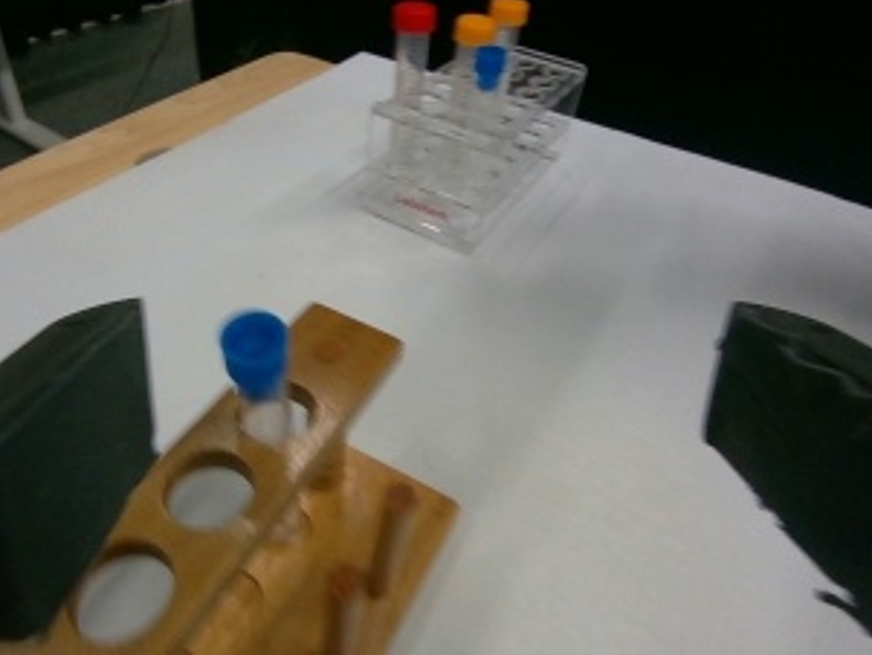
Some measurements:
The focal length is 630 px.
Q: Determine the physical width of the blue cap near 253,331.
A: 1.4 cm
